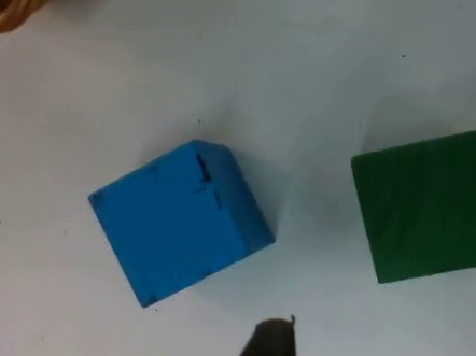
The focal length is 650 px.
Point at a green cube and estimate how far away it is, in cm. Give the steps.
Location: (430, 207)
Opposite edges: (414, 144), (444, 271)
Size in pixels = √((444 - 414)² + (271 - 144)²) = 130 px
True size ≈ 4.8 cm
Distance = focal length · true size / size in pixels = 650 · 4.8 / 130 = 24.0 cm
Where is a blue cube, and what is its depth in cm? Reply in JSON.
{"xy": [181, 223], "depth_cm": 25.3}
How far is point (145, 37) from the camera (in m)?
0.308
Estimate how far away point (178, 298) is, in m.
0.304
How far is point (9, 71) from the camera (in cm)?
31.6
